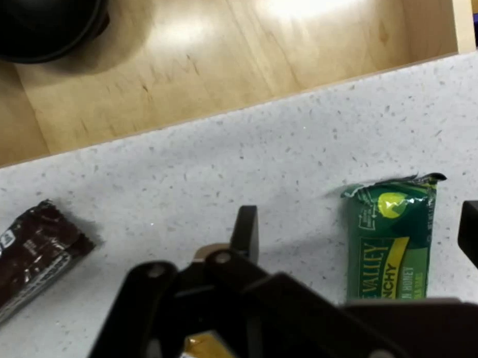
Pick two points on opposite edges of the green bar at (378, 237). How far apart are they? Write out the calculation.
True span ≈ 4.3 cm
Endpoints: (347, 239), (432, 235)
Span in pixels = sqrt((432 - 347)^2 + (239 - 235)^2) = 85 px
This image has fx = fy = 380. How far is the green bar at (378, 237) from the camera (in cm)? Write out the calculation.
Distance = focal length * true span / span in pixels = 380 * 4.3 / 85 = 19.2 cm
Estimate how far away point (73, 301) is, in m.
0.218
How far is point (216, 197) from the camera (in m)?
0.206
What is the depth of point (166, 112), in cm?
34.4
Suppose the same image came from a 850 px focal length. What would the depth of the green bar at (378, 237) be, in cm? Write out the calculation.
Distance = focal length * true span / span in pixels = 850 * 4.3 / 85 = 43.0 cm
